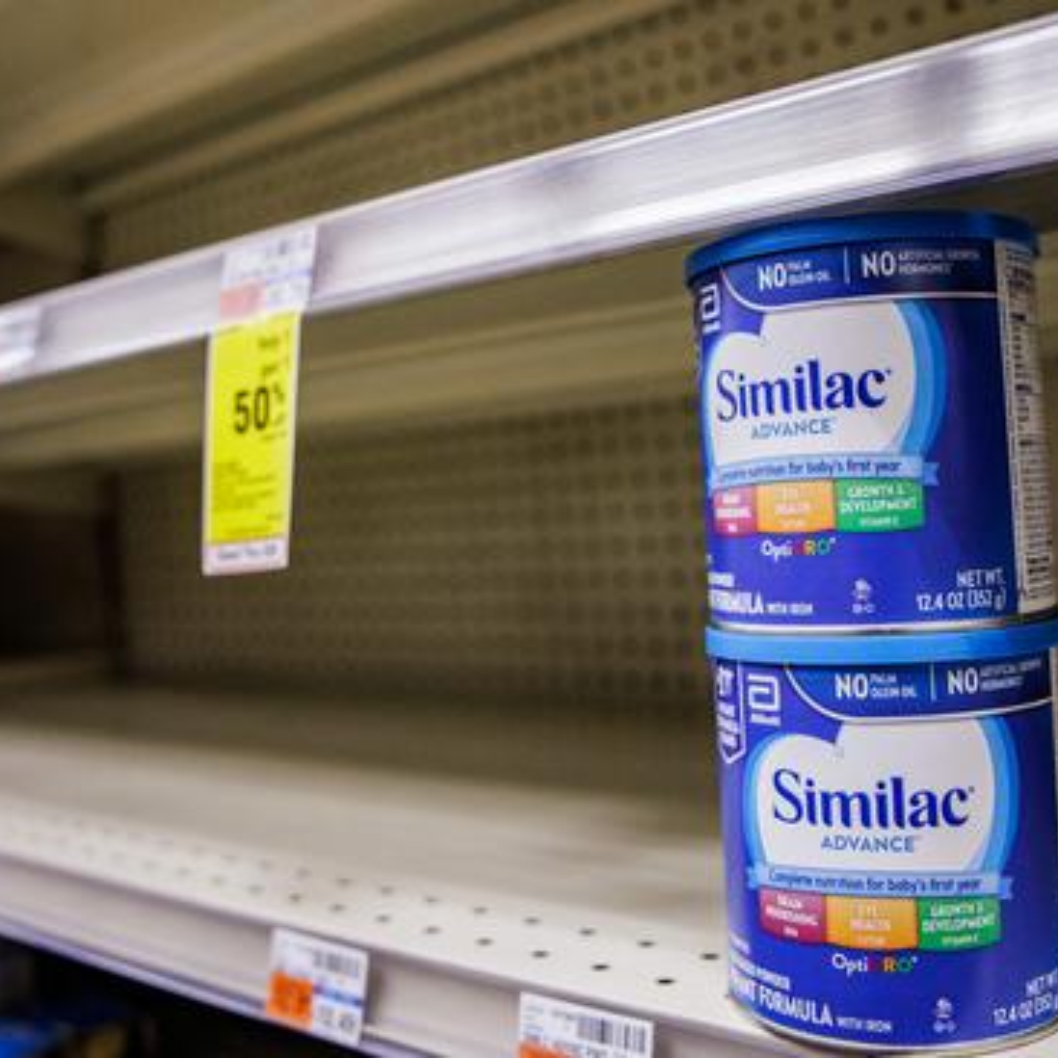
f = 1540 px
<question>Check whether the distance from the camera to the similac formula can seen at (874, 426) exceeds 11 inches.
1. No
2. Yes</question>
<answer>2</answer>
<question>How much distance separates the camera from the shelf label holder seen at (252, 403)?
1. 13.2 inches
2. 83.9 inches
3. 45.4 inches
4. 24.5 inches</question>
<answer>4</answer>
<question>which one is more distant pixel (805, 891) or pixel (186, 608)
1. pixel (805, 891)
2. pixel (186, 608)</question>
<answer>2</answer>
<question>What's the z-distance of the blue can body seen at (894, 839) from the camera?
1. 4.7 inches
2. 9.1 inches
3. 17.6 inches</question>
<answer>3</answer>
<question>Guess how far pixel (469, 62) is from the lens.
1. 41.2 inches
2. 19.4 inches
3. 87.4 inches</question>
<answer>1</answer>
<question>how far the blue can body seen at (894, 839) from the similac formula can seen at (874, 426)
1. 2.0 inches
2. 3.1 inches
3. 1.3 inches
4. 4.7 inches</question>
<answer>4</answer>
